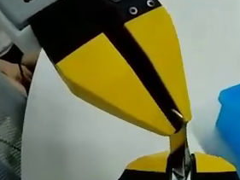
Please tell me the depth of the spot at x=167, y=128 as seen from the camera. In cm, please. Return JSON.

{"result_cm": 6.9}

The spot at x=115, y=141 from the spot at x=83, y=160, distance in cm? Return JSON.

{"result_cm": 4.4}

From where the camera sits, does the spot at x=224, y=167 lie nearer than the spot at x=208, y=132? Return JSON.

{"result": true}

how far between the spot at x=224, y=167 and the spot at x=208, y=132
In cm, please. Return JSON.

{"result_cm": 12.8}

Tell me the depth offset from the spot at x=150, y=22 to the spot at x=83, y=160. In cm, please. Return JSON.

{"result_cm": 12.0}

